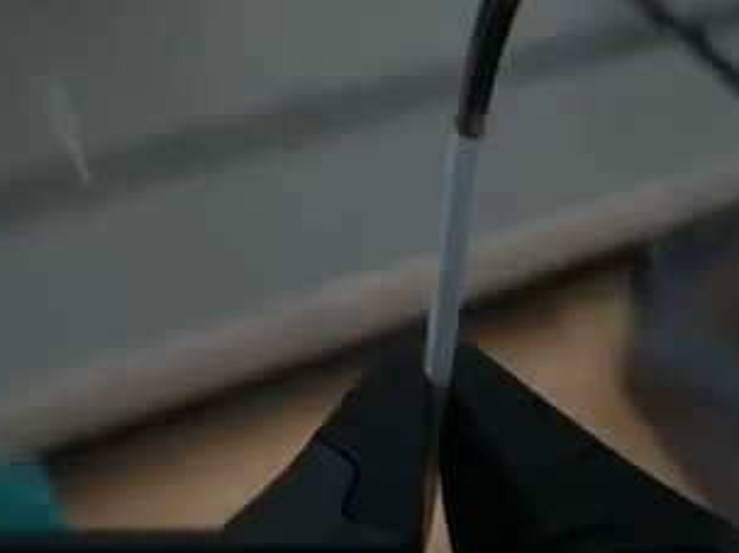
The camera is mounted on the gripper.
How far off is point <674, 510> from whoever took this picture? Looks like 0.063 meters.
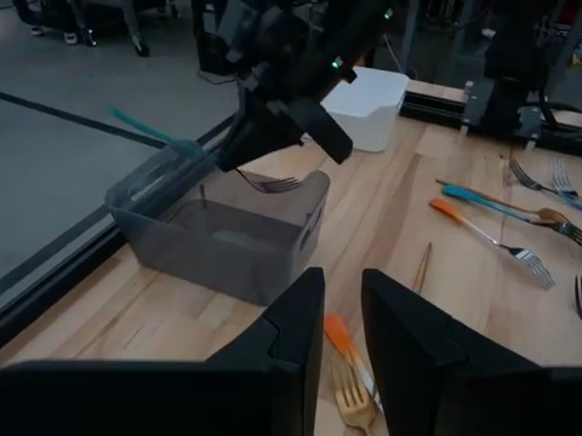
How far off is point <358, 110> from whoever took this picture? Looks like 0.661 meters.
